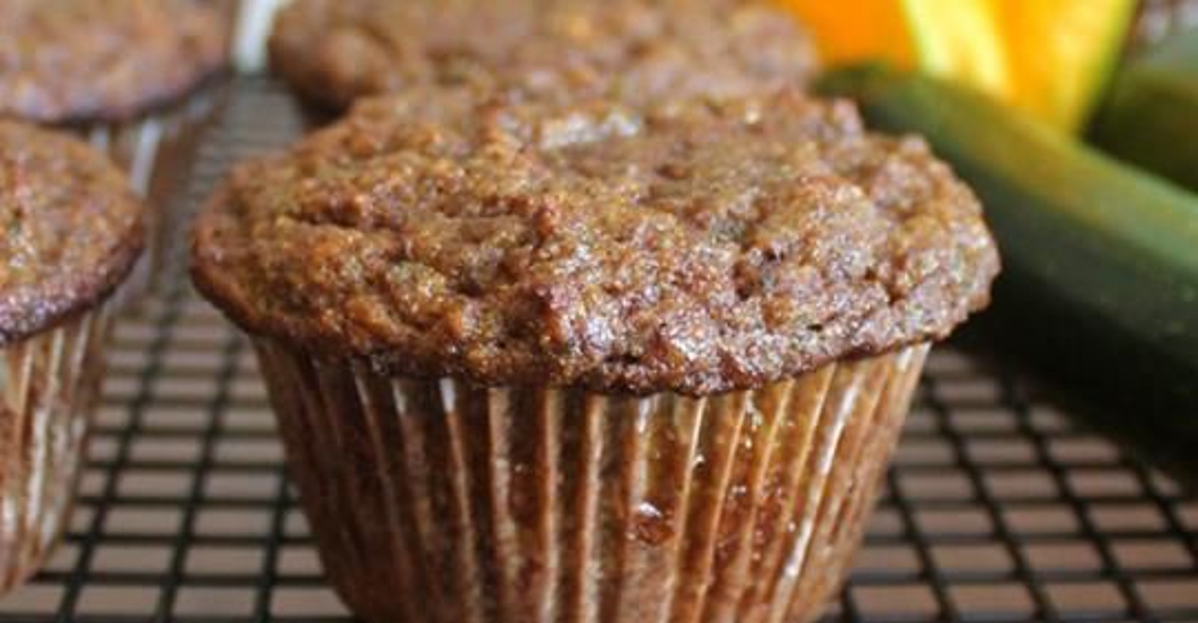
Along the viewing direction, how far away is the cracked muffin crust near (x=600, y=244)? 23.6 centimetres
